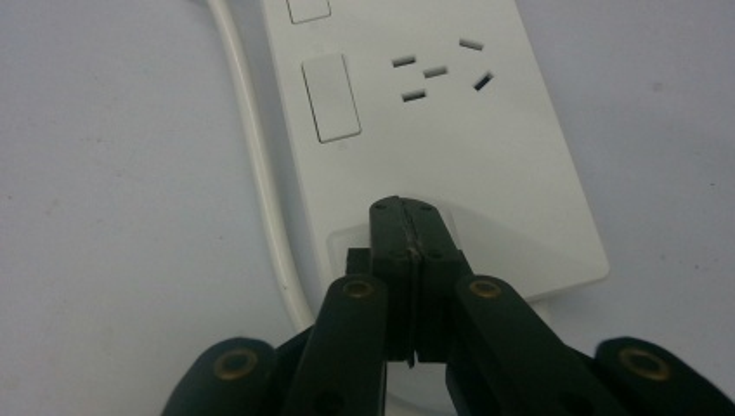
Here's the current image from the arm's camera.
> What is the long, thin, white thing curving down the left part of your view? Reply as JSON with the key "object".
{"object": "cable"}
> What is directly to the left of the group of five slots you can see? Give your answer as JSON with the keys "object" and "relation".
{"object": "rocker switch", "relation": "to the left of the five slots"}
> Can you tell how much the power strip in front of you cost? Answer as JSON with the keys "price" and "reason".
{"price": null, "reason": "I can't tell what the power strip cost, because no price is visible in the photo."}
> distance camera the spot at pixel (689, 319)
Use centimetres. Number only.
12.8
